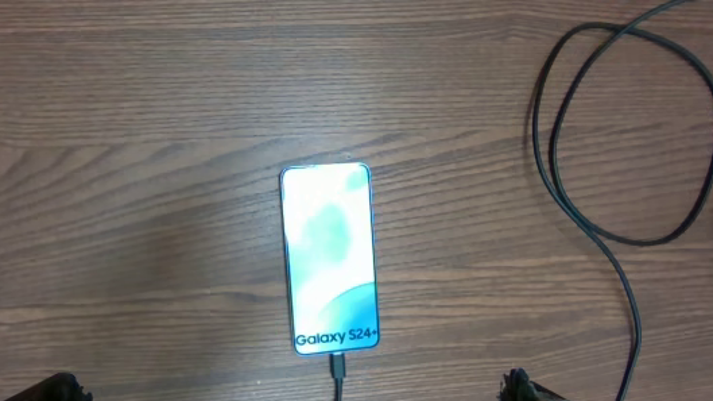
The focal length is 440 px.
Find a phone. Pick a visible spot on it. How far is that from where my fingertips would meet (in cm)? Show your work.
Where the fingertips would meet: at (293, 399), depth ≈ 9.5 cm
Phone: at (328, 220), depth ≈ 36.7 cm
Forward = object depth - fingertip depth = 36.7 - 9.5 = 27.2 cm
Right of the fingertips ≈ 2.6 cm
Down from the fingertips ≈ -5.3 cm
Total distance = √(forward² + right² + down²) = √(27.2² + 2.6² + (-5.3)²) = 27.8 cm
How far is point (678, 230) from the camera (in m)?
0.424
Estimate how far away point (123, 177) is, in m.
0.351
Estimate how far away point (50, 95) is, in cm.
34.0
